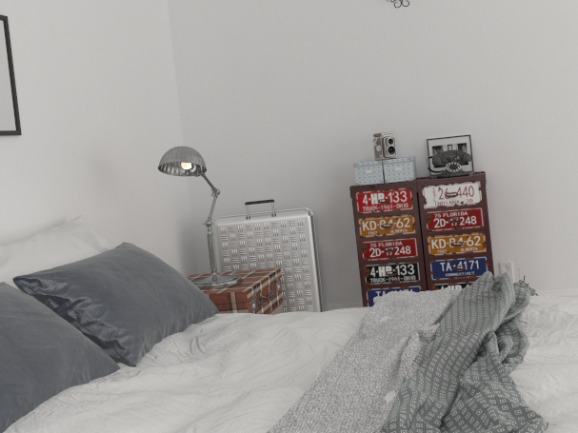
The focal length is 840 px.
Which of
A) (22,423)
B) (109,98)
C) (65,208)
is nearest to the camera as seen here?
(22,423)

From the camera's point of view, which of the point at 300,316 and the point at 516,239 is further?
the point at 516,239

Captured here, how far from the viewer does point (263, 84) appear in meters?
5.13

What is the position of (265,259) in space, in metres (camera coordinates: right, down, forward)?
(-0.14, 0.25, 4.93)

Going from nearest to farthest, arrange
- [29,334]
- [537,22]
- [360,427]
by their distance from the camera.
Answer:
[360,427], [29,334], [537,22]

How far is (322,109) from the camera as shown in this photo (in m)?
5.06

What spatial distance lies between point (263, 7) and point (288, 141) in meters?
0.83

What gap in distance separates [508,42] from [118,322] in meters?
3.00

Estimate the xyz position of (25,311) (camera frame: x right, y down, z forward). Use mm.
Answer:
(-752, 270, 2445)

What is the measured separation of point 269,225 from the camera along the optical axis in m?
4.91

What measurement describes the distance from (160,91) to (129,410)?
3065 mm

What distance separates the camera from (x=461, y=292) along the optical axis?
319cm

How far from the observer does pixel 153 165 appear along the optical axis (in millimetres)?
4809

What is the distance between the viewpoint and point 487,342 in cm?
240

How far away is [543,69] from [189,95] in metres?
2.13

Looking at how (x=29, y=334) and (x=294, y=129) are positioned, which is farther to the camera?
(x=294, y=129)

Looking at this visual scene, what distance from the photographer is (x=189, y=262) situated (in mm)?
5242

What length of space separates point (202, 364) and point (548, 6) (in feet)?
10.2

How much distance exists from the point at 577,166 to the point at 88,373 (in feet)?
10.7

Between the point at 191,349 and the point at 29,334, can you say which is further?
the point at 191,349

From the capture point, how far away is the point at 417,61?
16.1 ft

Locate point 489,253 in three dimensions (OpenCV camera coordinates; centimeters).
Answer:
(111, 20, 464)

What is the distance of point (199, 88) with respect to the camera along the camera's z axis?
523cm
